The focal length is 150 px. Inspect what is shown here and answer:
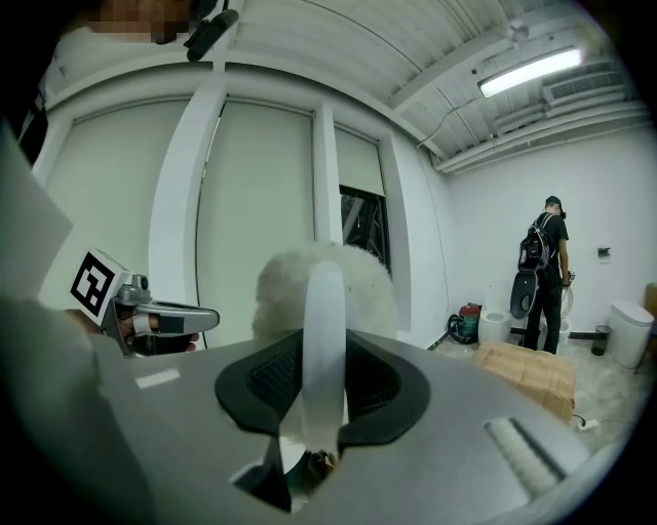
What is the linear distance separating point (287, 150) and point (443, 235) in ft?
6.930

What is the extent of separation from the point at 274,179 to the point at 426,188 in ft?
5.934

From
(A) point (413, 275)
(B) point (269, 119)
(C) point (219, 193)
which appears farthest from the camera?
(A) point (413, 275)

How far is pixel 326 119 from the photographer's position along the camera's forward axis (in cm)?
104.5

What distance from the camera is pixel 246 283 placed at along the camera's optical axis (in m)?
0.912

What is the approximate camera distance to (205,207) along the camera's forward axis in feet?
2.651

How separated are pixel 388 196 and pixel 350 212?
18.93 inches

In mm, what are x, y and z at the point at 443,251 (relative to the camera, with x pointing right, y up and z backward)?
(1541, 89, -1787)

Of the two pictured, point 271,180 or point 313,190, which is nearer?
point 271,180

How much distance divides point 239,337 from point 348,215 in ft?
4.531

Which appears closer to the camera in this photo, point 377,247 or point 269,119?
point 269,119

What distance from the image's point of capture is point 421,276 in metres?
1.474

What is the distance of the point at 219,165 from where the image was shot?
33.10 inches

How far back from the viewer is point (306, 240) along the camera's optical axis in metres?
1.110

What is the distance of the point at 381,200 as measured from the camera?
63.34 inches

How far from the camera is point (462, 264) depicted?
6.642ft

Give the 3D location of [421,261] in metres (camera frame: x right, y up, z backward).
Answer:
(0.975, -0.038, -1.483)

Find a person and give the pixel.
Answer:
(540,271)
